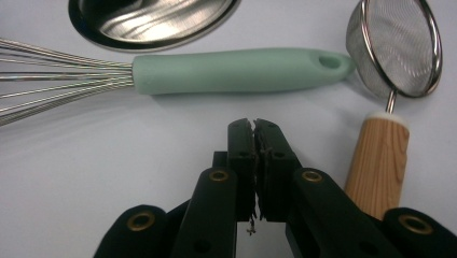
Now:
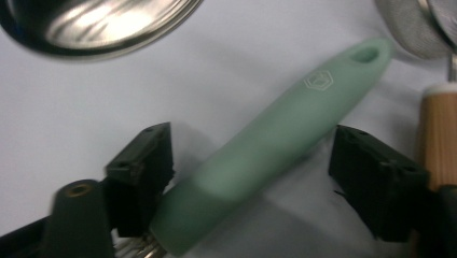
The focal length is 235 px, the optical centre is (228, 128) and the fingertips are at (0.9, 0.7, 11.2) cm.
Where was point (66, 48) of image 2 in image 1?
[112, 39]
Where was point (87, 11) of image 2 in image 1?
[134, 17]
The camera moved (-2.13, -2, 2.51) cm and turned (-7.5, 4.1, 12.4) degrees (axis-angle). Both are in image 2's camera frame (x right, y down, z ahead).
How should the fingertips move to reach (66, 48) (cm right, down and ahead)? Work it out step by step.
Same point in image 1: (112, 39)
Lens distortion: small
With the camera's turn undone = (112, 39) rotated by (7.5, -4.1, -12.4) degrees = (61, 30)
Parallax in y = 30 − 48 = -18 px
Pixels from centre = 30 − 128 = -98 px
Depth = (focal length × move down − pixels from centre × move ahead) / parallax = (235 × (-2) − (-98) × 2.51) / (-18) = (-470 − (-245.98)) / (-18) = -224.02 / (-18) = 12.4 cm
Right of the camera = (x − centre x) × depth / focal length = (66 − 228) × 12.4 / 235 = -8.5 cm
Down from the camera = (y − centre y) × depth / focal length = (48 − 128) × 12.4 / 235 = -4.2 cm
Offset = (right, down, depth) − fingertips = (-8.5, -4.2, 12.4) − (0.9, 0.7, 11.2) = (-9.4, -4.9, 1.2) cm
Between the fingers? no
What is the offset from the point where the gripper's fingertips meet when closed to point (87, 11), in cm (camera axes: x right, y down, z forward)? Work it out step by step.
Same point in image 1: (134, 17)
Lens distortion: small
With the camera's turn undone = (134, 17) rotated by (7.5, -4.1, -12.4) degrees = (79, 0)
Parallax in y = 0 − 11 = -11 px
Pixels from centre = 0 − 128 = -128 px
Depth = (focal length × move down − pixels from centre × move ahead) / parallax = (235 × (-2) − (-128) × 2.51) / (-11) = (-470 − (-321.28)) / (-11) = -148.72 / (-11) = 13.5 cm
Right of the camera = (x − centre x) × depth / focal length = (87 − 228) × 13.5 / 235 = -8.1 cm
Down from the camera = (y − centre y) × depth / focal length = (11 − 128) × 13.5 / 235 = -6.7 cm
Offset = (right, down, depth) − fingertips = (-8.1, -6.7, 13.5) − (0.9, 0.7, 11.2) = (-9.0, -7.4, 2.3) cm
Between the fingers? no
